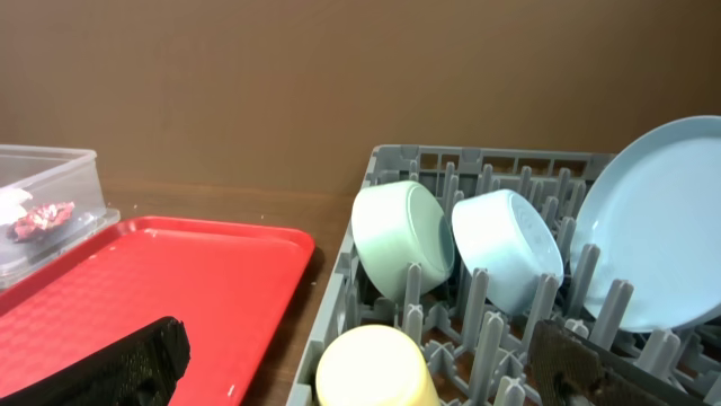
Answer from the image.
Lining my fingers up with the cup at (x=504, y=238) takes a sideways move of 12.0 cm to the right.
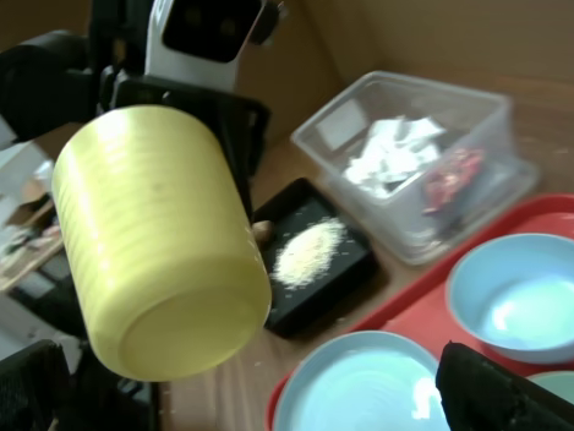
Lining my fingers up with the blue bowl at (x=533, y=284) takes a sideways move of 26.6 cm to the right.
